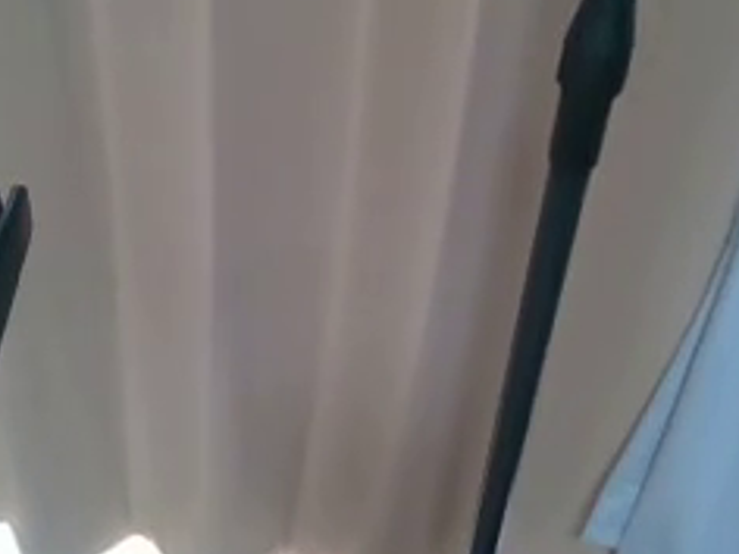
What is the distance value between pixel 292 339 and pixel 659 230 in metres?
0.34

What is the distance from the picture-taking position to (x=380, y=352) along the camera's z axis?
3.064ft

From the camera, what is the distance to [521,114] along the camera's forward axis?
2.532 feet

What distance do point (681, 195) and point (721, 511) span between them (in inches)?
10.47

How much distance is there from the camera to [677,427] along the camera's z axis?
2.841ft

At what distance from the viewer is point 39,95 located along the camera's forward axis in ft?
2.63

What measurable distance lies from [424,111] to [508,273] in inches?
7.02

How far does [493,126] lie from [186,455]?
48.8cm

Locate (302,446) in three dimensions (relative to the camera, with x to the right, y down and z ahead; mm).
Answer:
(-72, 171, 1047)

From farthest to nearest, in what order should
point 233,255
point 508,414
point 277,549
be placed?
point 277,549
point 233,255
point 508,414

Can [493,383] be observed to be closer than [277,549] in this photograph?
Yes

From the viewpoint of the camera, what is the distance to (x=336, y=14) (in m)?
0.74

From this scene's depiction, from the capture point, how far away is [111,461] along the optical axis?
1097 millimetres

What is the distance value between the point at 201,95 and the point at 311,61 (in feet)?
0.28

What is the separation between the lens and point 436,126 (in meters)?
0.76

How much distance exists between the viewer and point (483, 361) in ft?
3.07

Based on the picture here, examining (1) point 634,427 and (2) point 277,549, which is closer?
(1) point 634,427

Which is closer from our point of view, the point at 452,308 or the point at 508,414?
the point at 508,414

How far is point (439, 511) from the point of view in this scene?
1.08 meters

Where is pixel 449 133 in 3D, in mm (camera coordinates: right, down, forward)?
(56, -107, 762)

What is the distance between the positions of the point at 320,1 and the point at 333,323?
1.031ft

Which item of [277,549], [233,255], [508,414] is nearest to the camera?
[508,414]

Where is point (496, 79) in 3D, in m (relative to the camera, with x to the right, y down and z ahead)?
(0.088, -0.142, 0.739)
